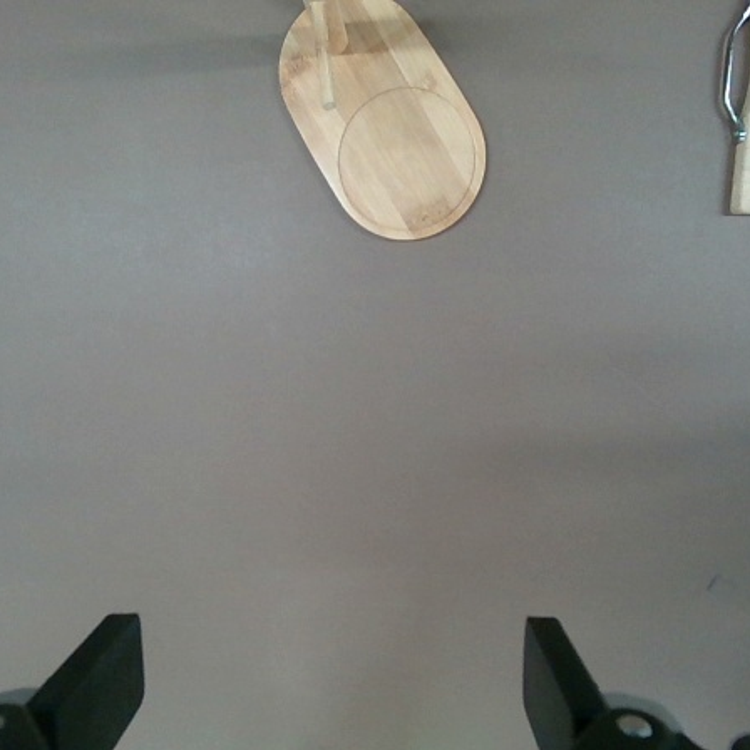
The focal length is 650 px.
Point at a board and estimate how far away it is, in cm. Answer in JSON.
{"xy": [395, 146], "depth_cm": 56.3}
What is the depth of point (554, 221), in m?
0.579
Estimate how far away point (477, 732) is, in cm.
68.1
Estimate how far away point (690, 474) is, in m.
0.617
